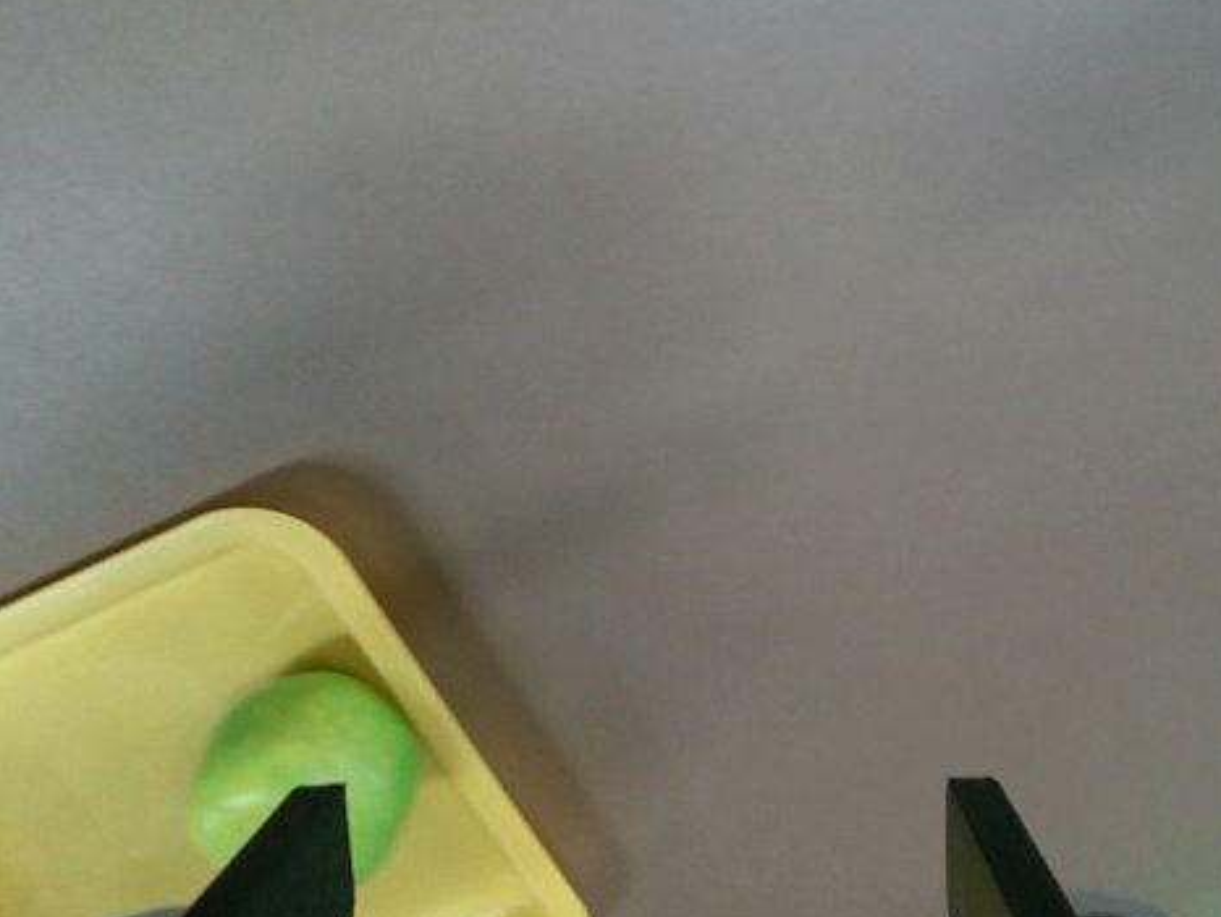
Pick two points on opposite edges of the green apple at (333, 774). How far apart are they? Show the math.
True span ≈ 7.4 cm
Edges: (206, 758), (414, 785)
Apparent span = √((414 - 206)² + (785 - 758)²) = 210 px
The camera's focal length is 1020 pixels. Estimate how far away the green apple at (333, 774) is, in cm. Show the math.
Distance from the camera = focal length · true span / apparent span = 1020 · 7.4 / 210 = 35.9 cm
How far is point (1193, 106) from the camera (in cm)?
36.5
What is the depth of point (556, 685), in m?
0.431
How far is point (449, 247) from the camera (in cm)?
36.0
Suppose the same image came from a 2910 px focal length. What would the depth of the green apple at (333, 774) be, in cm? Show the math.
Distance from the camera = focal length · true span / apparent span = 2910 · 7.4 / 210 = 102.5 cm
